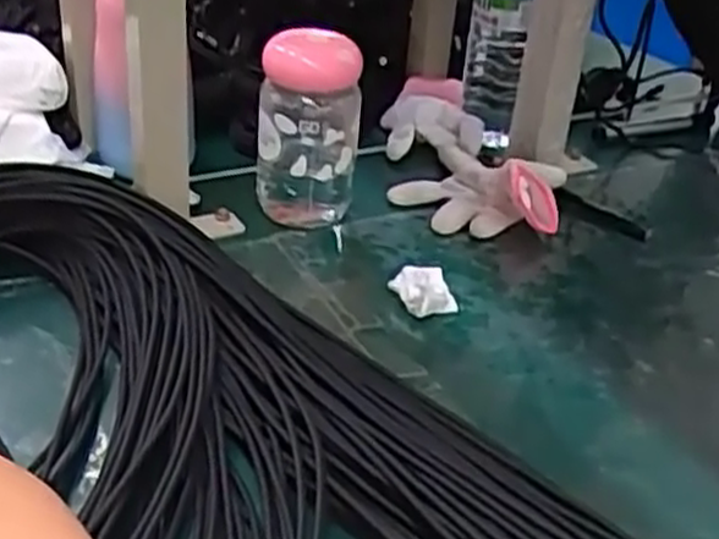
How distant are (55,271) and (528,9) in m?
0.417

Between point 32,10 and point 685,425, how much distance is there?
2.284 ft

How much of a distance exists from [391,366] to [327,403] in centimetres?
6.7

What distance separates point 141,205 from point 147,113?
2.62 inches

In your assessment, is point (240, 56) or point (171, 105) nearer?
point (171, 105)

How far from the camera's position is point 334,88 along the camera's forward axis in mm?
606

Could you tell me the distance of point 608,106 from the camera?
2.966 feet

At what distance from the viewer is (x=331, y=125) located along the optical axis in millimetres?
616

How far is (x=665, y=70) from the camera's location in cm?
97.2

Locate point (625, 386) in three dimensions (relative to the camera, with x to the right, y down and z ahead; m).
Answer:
(0.158, 0.070, 0.553)

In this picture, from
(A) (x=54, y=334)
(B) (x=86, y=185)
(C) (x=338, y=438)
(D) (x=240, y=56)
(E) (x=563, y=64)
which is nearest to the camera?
(C) (x=338, y=438)

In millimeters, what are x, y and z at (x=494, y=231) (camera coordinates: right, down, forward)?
(100, -28, 683)

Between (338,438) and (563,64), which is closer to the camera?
(338,438)

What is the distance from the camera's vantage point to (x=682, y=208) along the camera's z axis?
78.8 centimetres

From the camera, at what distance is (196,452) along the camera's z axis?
17.46 inches

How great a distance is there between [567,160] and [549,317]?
22.5 centimetres

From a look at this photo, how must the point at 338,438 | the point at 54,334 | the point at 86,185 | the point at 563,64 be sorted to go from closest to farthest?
the point at 338,438
the point at 54,334
the point at 86,185
the point at 563,64

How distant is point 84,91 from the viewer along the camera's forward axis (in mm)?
705

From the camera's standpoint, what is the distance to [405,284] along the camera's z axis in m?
0.585

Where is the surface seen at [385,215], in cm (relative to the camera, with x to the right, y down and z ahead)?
(2.0, -4.0, 69.1)

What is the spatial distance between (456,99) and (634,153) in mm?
176

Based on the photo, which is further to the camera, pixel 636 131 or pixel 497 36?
pixel 636 131

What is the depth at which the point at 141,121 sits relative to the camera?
0.611 m
